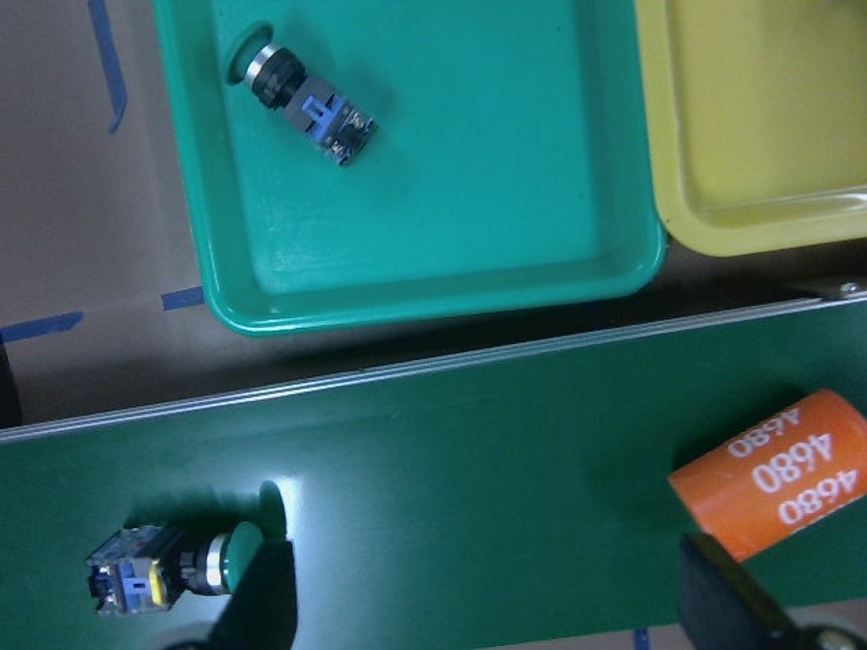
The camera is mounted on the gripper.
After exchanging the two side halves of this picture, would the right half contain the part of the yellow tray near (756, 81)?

No.

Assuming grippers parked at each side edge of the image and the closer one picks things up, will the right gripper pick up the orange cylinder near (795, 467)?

Yes.

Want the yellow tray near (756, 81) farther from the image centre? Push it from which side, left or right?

Left.

